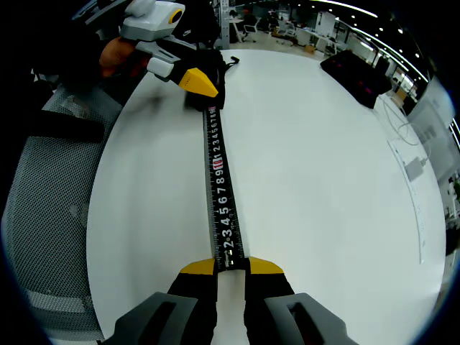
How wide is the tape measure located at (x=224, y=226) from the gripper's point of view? 2.1 centimeters or so.
